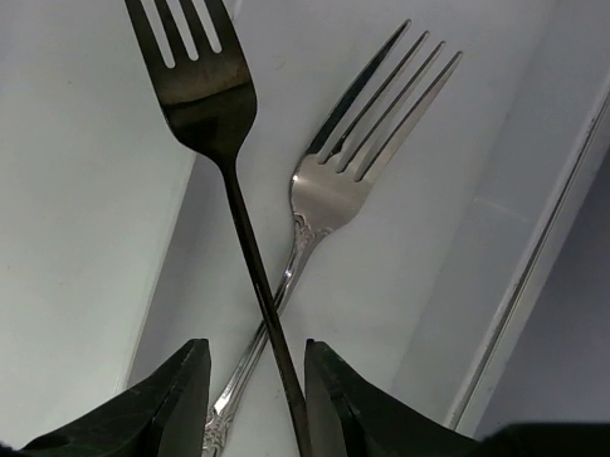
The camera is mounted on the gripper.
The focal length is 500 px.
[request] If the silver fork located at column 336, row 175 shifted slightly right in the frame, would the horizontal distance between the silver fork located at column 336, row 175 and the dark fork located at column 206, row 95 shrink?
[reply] no
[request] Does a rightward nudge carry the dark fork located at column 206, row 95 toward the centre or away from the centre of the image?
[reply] toward the centre
